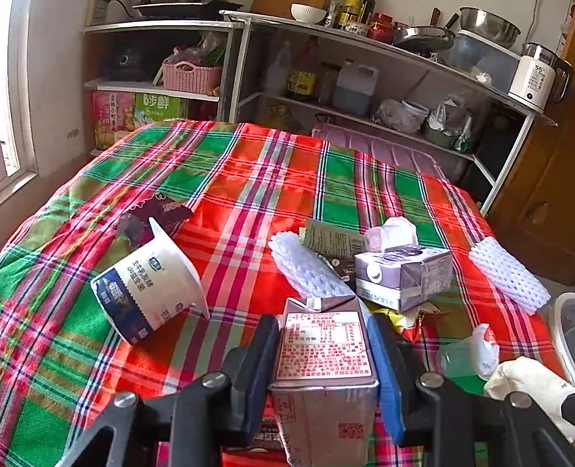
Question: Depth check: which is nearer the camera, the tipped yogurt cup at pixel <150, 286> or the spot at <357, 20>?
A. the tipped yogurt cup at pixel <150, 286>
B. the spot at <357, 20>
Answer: A

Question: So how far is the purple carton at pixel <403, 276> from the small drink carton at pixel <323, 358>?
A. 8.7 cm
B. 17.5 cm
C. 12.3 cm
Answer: C

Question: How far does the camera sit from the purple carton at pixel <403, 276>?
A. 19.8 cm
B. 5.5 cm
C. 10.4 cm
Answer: A

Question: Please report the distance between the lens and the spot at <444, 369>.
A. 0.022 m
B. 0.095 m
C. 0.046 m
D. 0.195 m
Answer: D

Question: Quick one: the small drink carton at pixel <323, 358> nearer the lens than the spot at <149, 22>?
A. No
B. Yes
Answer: B

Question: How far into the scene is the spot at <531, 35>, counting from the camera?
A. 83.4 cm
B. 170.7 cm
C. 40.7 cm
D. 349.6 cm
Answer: A

